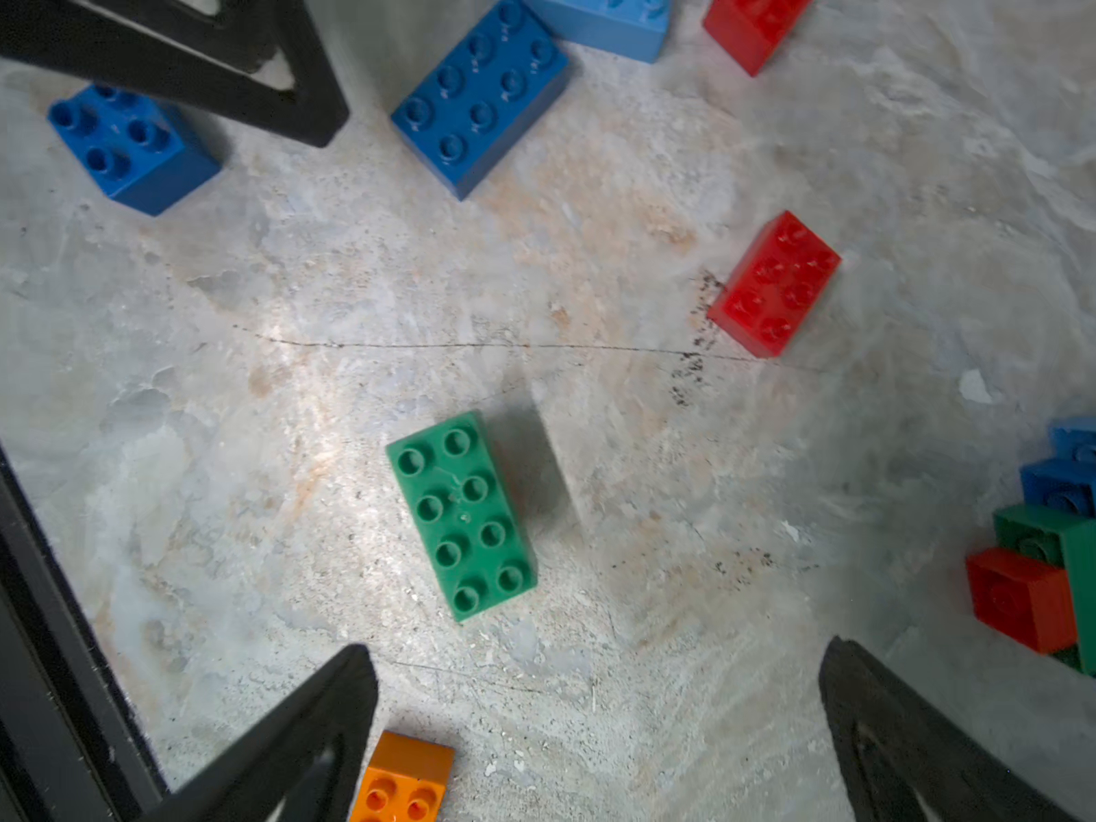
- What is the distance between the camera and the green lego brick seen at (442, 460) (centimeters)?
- Around 15.9 cm.
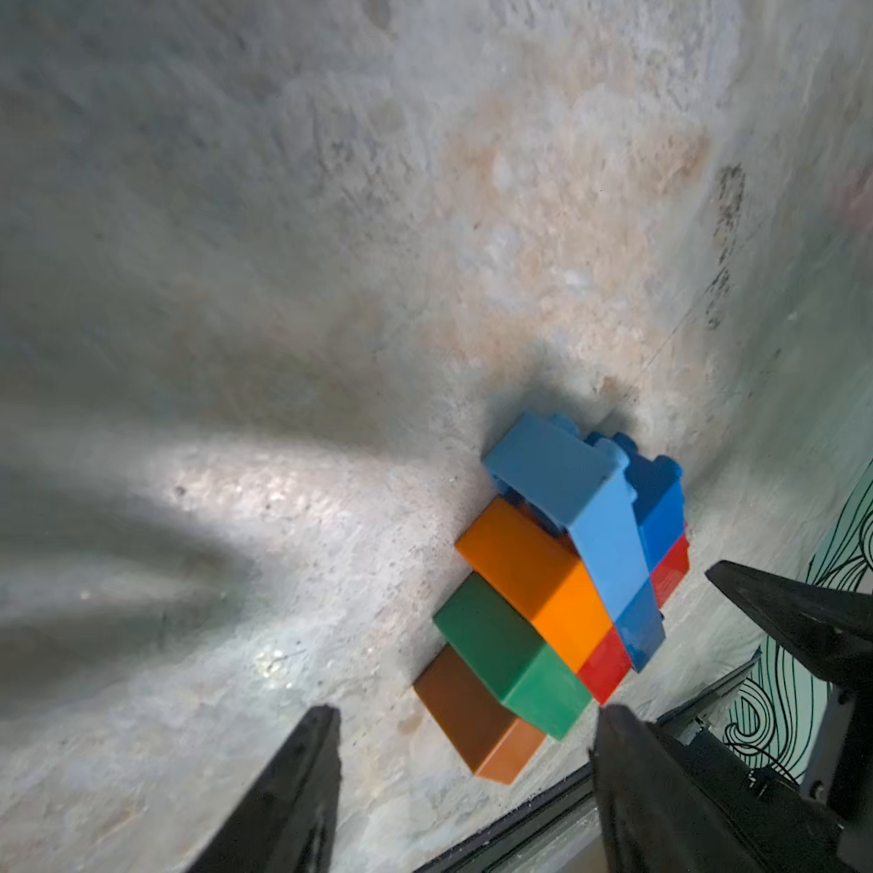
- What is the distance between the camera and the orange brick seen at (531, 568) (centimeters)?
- Around 12.4 cm.
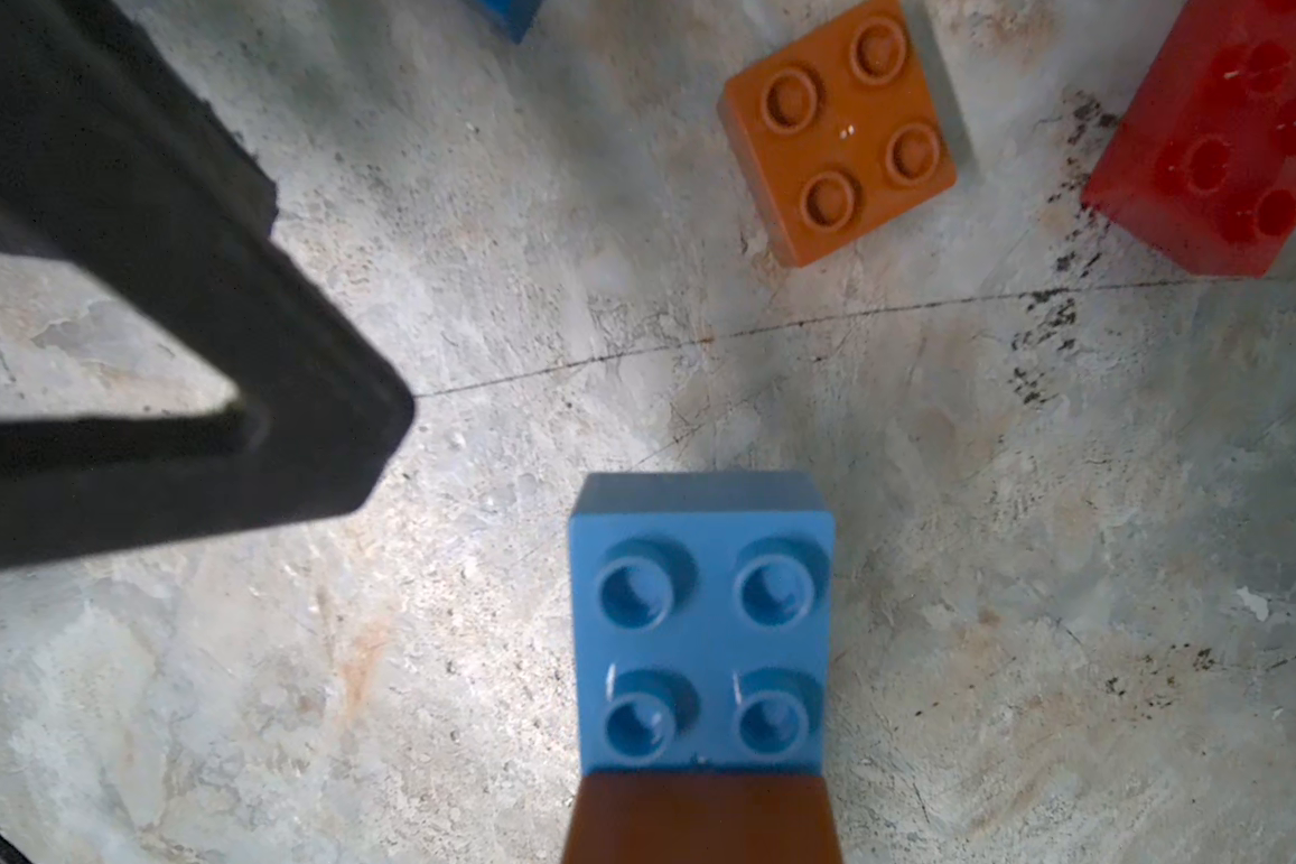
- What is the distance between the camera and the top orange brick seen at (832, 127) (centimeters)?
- Around 12.9 cm.
